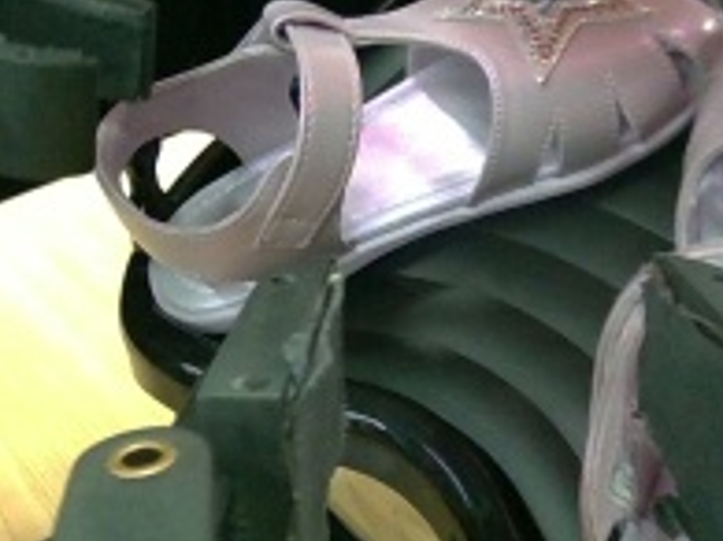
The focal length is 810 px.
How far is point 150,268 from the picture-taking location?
0.251 meters

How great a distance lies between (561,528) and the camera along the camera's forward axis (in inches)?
6.76

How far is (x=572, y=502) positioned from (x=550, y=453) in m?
0.013

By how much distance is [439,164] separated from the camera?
226 mm

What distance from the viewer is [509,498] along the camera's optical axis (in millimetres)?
177

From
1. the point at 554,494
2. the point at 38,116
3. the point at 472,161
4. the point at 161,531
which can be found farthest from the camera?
the point at 472,161

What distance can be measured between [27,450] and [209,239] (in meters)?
0.196

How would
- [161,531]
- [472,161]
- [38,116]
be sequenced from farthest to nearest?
[472,161] > [38,116] > [161,531]

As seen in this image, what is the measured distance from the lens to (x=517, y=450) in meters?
0.185

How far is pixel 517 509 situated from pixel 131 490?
0.129m

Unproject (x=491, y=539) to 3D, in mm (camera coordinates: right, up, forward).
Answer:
(28, -58, 171)

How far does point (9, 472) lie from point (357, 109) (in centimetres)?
23.8

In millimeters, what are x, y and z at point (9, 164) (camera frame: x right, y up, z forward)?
(-64, 19, 154)

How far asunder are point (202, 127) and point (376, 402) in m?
0.096

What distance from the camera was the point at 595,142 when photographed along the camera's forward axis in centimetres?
20.5

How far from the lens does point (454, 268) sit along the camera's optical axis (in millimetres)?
226

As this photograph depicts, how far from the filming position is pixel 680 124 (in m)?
0.206

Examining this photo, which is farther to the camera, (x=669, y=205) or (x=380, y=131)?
(x=380, y=131)

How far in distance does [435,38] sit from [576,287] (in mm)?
73

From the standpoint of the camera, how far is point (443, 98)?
9.33 inches

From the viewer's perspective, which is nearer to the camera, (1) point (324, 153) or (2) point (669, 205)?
(1) point (324, 153)

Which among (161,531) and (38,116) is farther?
(38,116)

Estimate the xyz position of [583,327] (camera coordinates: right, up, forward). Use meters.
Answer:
(0.056, -0.014, 0.199)
